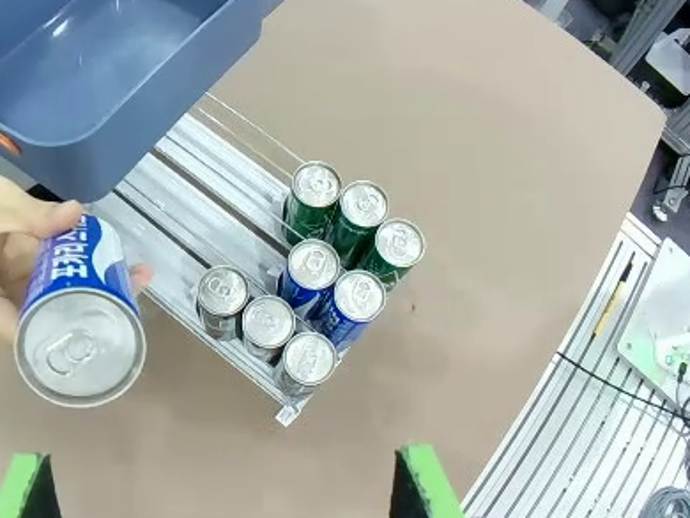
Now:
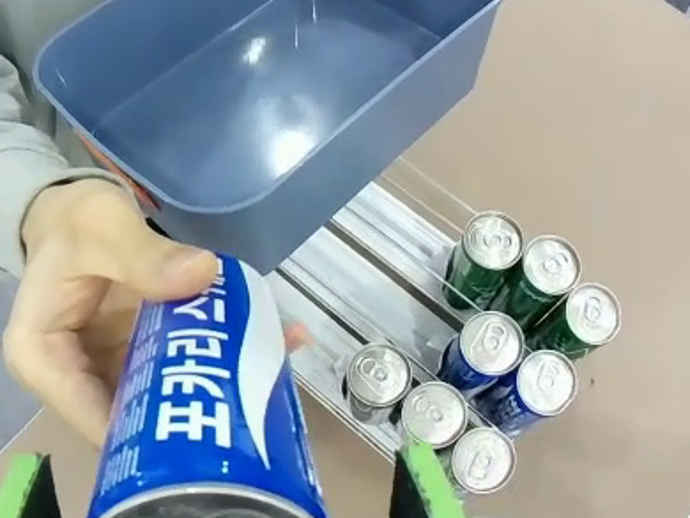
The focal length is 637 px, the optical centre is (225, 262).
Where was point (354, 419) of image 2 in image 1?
[208, 336]
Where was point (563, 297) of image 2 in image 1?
[374, 229]
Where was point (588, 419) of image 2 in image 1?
[409, 338]
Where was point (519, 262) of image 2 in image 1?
[337, 201]
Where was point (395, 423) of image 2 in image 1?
[241, 336]
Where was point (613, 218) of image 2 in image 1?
[435, 172]
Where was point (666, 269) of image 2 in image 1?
[483, 216]
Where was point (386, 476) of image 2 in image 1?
[237, 384]
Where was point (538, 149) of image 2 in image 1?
[371, 114]
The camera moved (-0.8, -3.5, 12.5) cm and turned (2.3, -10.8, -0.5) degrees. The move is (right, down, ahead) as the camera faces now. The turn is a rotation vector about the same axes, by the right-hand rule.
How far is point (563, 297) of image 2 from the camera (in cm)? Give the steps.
Match in image 1: (374, 229)
Lens distortion: too large to triangulate
Estimated depth ≈ 47.6 cm
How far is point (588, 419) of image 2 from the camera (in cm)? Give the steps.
Match in image 1: (409, 338)
Lens distortion: too large to triangulate
Estimated depth ≈ 55.4 cm
